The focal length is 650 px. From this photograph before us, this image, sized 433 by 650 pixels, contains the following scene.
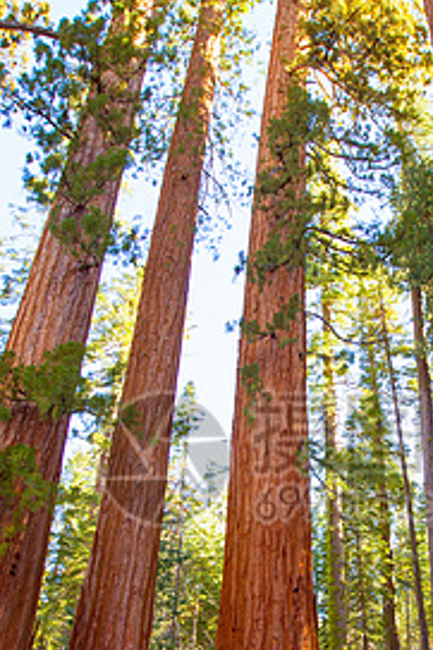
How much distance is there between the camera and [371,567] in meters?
16.7

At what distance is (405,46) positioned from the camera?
10.2m

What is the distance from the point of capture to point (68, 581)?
17878 millimetres

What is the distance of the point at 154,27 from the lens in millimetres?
8527

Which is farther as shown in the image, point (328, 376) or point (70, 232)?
point (328, 376)

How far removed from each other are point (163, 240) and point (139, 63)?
2012 millimetres

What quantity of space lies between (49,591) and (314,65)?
51.2 feet

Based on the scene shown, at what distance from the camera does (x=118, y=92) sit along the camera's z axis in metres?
7.65

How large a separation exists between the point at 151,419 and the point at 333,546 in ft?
24.3

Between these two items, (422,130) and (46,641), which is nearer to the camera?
(422,130)

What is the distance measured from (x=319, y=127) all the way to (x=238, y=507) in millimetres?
4904

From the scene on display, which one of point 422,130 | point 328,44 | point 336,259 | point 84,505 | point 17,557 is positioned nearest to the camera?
point 17,557

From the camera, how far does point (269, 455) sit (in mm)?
7062

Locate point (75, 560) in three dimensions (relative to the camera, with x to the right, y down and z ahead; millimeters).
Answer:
(-3996, 6747, 18084)

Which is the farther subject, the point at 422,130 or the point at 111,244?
the point at 422,130

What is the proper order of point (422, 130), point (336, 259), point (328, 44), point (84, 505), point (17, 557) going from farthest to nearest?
1. point (84, 505)
2. point (422, 130)
3. point (328, 44)
4. point (336, 259)
5. point (17, 557)

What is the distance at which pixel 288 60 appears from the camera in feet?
33.9

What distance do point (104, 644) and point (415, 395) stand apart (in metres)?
11.3

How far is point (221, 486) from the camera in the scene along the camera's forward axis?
20096mm

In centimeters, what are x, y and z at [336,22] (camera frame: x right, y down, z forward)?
(181, -422, 1029)

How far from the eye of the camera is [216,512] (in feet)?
72.3

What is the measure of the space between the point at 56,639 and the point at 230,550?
1753cm

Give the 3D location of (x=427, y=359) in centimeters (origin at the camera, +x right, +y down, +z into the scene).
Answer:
(401, 68, 1201)
